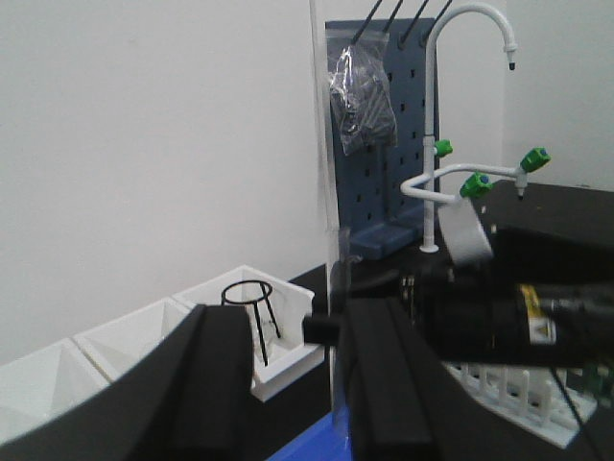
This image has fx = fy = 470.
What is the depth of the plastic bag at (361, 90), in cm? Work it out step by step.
True span ≈ 22.9 cm
Opposite edges: (357, 42), (366, 145)
Span in pixels = √((366 - 357)² + (145 - 42)²) = 103 px
Depth = focal length × true span / span in pixels = 470 × 22.9 / 103 = 104.5 cm
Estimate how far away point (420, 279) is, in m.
0.366
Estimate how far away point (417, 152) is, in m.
1.265
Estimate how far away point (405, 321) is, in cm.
10.2
